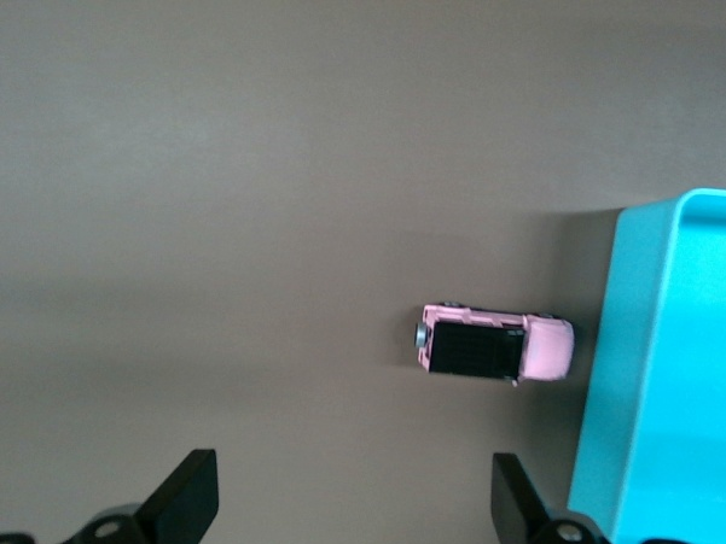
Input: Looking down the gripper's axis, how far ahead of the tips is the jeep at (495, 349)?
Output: 0.196 m
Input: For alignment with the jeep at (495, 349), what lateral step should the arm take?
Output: right: 0.094 m
